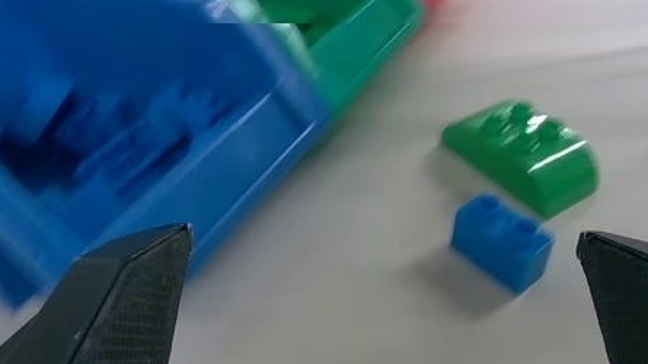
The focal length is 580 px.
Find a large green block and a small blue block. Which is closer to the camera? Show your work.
Large green block: at (367, 21), depth ≈ 26.4 cm
Small blue block: at (500, 239), depth ≈ 19.1 cm
Depths: 19.1 < 26.4
Closer to the camera: small blue block
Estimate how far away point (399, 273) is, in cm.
21.1
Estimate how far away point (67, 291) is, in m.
0.070
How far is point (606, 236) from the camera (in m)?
0.095
